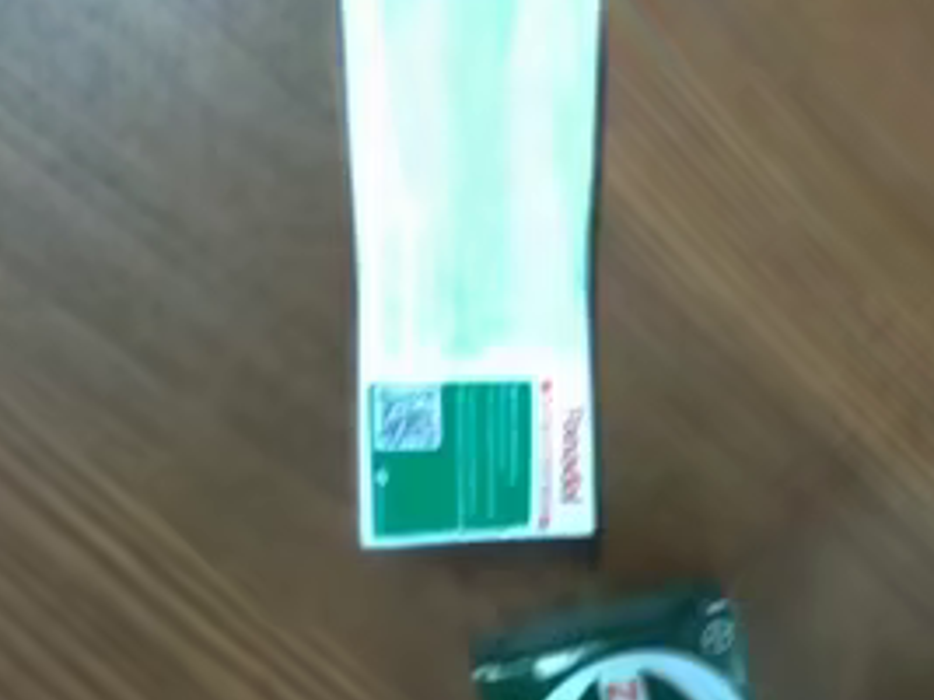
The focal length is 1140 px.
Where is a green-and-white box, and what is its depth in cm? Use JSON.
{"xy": [473, 22], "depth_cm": 22.3}
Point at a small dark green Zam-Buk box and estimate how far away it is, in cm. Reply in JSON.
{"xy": [613, 684], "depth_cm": 25.9}
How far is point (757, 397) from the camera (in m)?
0.28
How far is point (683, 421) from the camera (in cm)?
27.8
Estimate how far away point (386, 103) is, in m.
0.22
